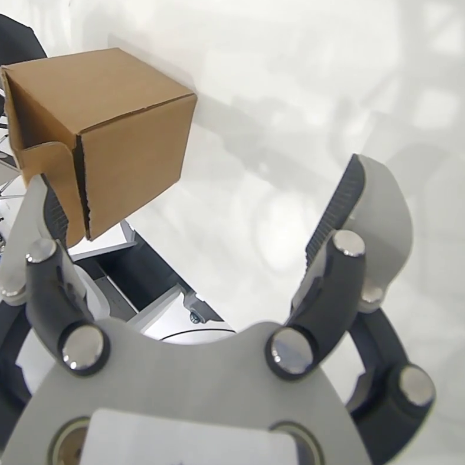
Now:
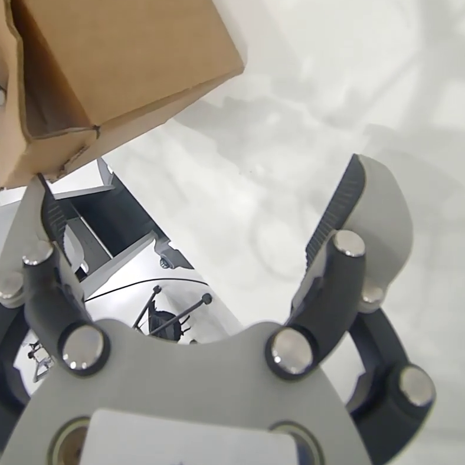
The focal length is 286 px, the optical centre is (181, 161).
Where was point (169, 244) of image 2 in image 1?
[196, 296]
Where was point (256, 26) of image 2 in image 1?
[194, 100]
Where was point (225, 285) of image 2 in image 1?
[225, 309]
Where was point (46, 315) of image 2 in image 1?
on the gripper
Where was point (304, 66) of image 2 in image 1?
[228, 121]
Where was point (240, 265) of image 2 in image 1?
[231, 286]
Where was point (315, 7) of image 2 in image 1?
[224, 84]
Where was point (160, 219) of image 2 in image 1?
[164, 256]
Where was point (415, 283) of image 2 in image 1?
hidden
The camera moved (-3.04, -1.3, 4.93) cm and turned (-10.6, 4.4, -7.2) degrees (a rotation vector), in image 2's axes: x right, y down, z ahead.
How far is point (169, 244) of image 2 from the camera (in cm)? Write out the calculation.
Match in image 1: (196, 296)
Lens distortion: small
With the camera's turn undone = (196, 296) rotated by (10.6, -4.4, 7.2) degrees = (161, 235)
Disparity in y = 235 - 244 = -9 px, too small to triangulate
Estimated depth ~ 94.8 cm
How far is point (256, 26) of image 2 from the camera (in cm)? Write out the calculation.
Match in image 1: (194, 100)
Lens distortion: small
With the camera's turn undone = (194, 100) rotated by (10.6, -4.4, 7.2) degrees = (184, 43)
Disparity in x = 184 - 256 = -72 px
Pixels from centre = 184 - 181 = 3 px
Depth = (focal length * move right - pixels from centre * move ahead) / disparity = (286 * (-3.04) - 3 * 4.93) / (-72) = (-869.44 - 14.79) / (-72) = -884.23 / (-72) = 12.3 cm
